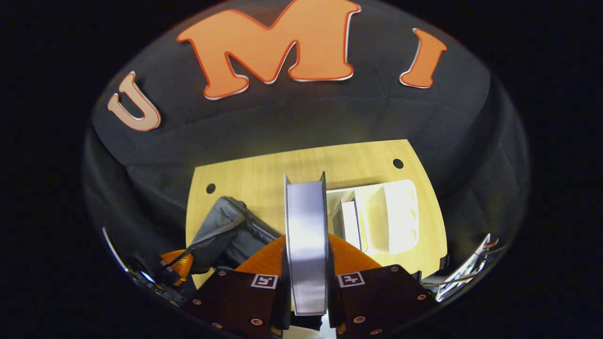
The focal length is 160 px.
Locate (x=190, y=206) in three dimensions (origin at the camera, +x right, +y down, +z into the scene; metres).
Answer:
(-0.522, 0.176, 0.536)

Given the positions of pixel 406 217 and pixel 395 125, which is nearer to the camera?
pixel 406 217

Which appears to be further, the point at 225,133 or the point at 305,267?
the point at 225,133

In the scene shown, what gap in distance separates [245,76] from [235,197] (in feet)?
1.592

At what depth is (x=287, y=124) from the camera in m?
0.446

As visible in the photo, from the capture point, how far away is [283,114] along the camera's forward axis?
39.7cm

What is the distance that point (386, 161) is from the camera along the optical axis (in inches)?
22.94

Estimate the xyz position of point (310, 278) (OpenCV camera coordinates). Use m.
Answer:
(0.006, 0.089, 0.085)

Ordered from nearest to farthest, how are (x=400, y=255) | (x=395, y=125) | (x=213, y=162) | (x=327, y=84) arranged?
(x=327, y=84) → (x=400, y=255) → (x=395, y=125) → (x=213, y=162)

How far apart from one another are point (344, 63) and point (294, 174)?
46.5 cm

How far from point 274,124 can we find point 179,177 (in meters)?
0.553

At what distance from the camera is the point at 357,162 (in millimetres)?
593

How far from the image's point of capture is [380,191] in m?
0.359

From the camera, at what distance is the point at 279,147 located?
1.907 ft

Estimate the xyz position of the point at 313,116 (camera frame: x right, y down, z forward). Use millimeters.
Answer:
(35, -196, 420)

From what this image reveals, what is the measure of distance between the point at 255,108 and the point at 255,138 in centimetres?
15.6

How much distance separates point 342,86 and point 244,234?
57.8 centimetres

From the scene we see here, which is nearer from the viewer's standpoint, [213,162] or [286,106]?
[286,106]

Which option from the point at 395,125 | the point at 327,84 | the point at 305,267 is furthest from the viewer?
the point at 395,125

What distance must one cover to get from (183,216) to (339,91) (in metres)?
0.954

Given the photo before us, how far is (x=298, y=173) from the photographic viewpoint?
586 mm

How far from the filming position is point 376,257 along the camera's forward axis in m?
0.390

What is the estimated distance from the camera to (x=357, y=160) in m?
0.597
